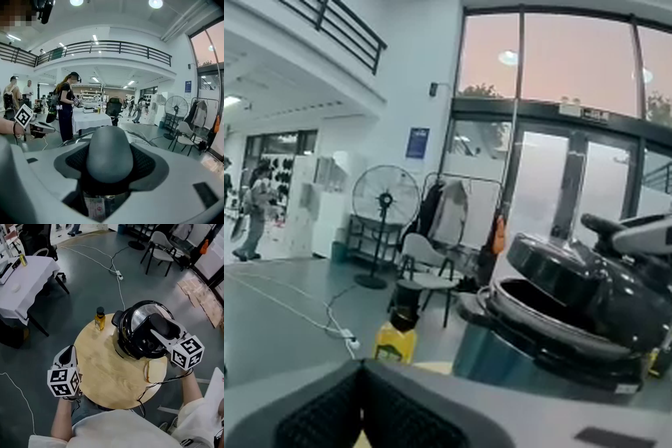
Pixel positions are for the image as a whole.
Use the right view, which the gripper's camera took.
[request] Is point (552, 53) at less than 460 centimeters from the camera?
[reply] yep
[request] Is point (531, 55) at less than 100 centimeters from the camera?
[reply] nope
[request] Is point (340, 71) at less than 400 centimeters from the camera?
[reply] yep
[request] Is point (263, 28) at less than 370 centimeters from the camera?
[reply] yep
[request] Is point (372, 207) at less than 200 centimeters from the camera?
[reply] nope
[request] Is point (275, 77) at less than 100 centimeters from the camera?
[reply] nope
